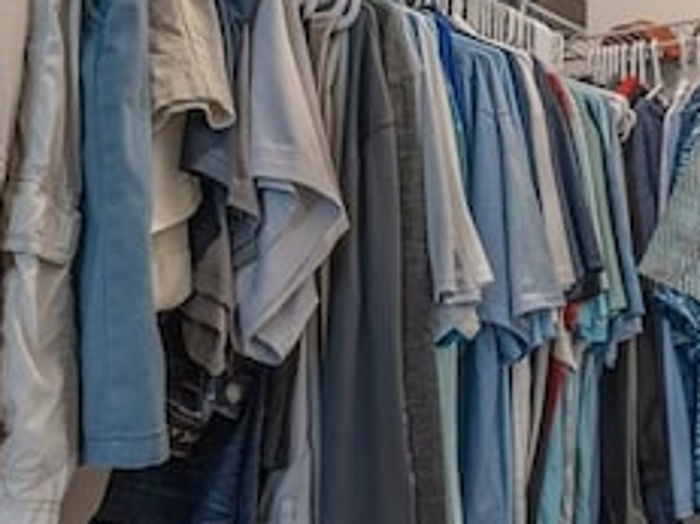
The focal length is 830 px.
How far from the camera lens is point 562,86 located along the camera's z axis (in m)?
1.29

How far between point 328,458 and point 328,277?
0.19 m

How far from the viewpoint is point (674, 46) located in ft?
5.72

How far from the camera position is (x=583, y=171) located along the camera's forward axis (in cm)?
121

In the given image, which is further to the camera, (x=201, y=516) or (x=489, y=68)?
(x=489, y=68)

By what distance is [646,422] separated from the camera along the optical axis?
1.34m

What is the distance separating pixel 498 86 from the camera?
112 centimetres

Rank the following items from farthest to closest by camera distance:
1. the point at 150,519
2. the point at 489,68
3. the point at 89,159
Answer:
the point at 489,68, the point at 150,519, the point at 89,159

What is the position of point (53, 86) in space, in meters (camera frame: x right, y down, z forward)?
(-0.23, -0.14, 0.74)

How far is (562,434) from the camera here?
1186 mm

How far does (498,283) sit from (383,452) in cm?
28

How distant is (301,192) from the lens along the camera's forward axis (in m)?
0.85

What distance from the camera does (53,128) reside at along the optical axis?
73 cm

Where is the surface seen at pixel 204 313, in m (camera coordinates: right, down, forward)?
(-0.13, 0.05, 0.82)

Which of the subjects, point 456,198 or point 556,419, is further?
point 556,419

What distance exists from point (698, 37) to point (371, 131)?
3.70 ft

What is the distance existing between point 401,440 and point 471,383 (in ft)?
0.72

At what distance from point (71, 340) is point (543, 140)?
2.29ft

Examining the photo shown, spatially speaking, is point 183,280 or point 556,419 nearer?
point 183,280

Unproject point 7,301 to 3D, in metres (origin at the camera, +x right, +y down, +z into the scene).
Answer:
(-0.26, 0.03, 0.72)

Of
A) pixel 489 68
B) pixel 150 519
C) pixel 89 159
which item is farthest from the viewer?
pixel 489 68

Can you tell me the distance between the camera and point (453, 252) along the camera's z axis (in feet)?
3.18

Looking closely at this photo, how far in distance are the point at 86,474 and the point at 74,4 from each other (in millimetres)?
674
